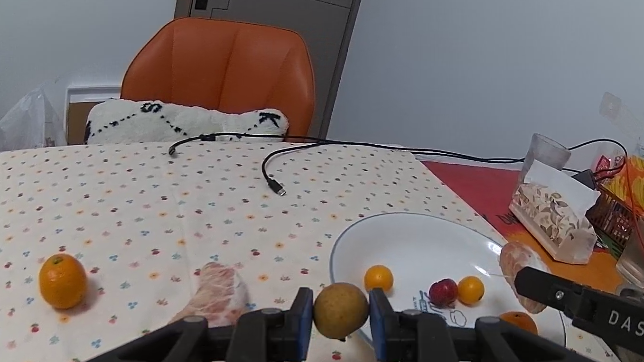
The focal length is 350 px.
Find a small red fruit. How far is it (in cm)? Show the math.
Location: (443, 292)
Endpoints: (429, 296), (457, 290)
Span in the image = √((457 − 429)² + (296 − 290)²) = 29 px
Actual span ≈ 2.4 cm
Depth = focal length × actual span ÷ span in the image = 350 × 2.4 ÷ 29 = 29.0 cm
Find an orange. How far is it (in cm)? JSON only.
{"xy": [60, 275], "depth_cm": 17.7}
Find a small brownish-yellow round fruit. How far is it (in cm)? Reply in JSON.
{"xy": [469, 286], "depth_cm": 29.1}
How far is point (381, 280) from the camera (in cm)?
27.2
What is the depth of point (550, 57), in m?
0.792
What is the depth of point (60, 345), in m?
0.163
